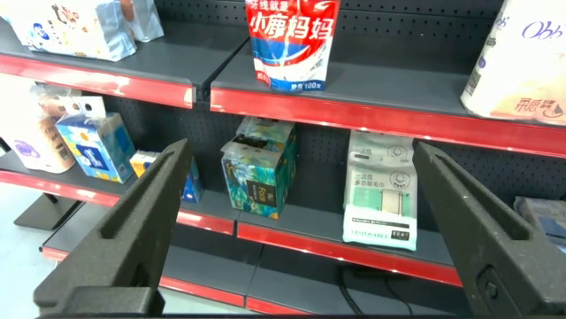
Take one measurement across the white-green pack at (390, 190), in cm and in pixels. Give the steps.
True size ≈ 17.2 cm
Edges: (344, 187), (417, 193)
Size in the image = √((417 - 344)² + (193 - 187)²) = 73 px
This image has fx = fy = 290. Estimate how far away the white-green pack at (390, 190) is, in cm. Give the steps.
Distance from the camera = focal length · true size / size in the image = 290 · 17.2 / 73 = 68.3 cm
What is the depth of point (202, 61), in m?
0.538
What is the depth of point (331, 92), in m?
0.466
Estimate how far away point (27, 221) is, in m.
1.151
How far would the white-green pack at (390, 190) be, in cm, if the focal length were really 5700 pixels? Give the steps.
Distance from the camera = focal length · true size / size in the image = 5700 · 17.2 / 73 = 1343.0 cm
